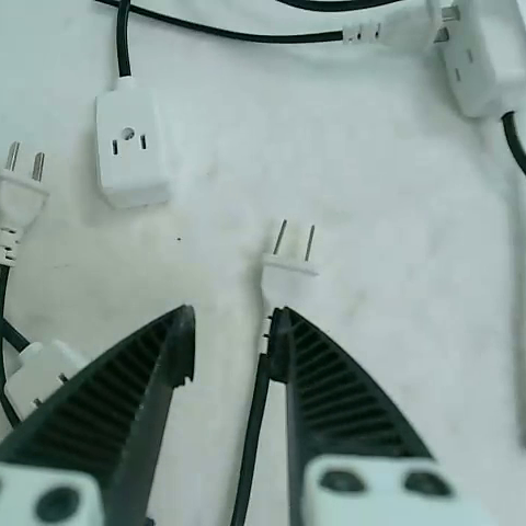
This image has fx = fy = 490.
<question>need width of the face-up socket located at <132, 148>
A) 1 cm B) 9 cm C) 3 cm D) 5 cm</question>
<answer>C</answer>
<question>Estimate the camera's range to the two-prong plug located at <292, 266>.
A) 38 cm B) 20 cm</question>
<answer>B</answer>
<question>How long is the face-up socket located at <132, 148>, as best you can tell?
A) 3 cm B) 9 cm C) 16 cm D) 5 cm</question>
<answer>D</answer>
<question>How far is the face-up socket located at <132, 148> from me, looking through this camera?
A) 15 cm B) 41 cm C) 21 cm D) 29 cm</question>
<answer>C</answer>
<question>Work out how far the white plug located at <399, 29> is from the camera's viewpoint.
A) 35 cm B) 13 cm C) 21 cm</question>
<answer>C</answer>
